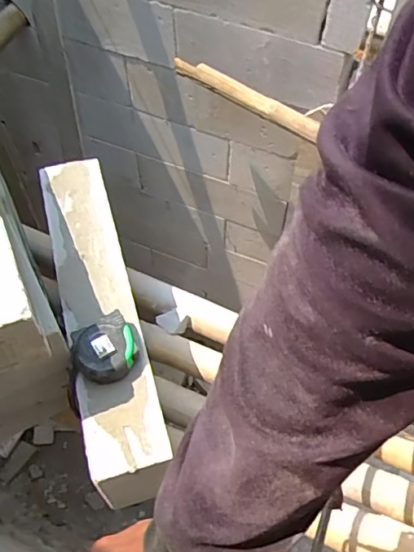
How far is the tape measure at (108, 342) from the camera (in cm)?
68.5
